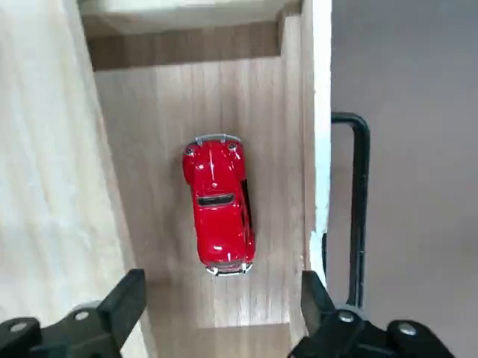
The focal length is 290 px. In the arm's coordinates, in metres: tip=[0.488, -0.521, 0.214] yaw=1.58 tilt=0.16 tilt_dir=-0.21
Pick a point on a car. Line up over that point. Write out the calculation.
Car: at (218, 215)
Going straight down, the gripper lands at: (232, 231)
Error right in the picture ≈ -0.010 m
Error up in the picture ≈ 0.013 m
Picture right, in the arm's axes = (cos(yaw), sin(yaw)) = (cos(1.58), sin(1.58)) = (-0.009, 1.000)
Picture up, in the arm's axes = (-sin(yaw), cos(yaw)) = (-1.000, -0.009)
Move = error right × picture right + error up × picture up = -0.010 × (-0.009, 1.000) + 0.013 × (-1.000, -0.009) = (-0.013, -0.010) m
Target = tip + move = (0.488, -0.521) + (-0.013, -0.010) = (0.475, -0.531) m
Distance to move = √((-0.013)² + (-0.010)²) = 0.016 m
Lined up before the move (within 0.02 m)? 0.016 < 0.02, so yes
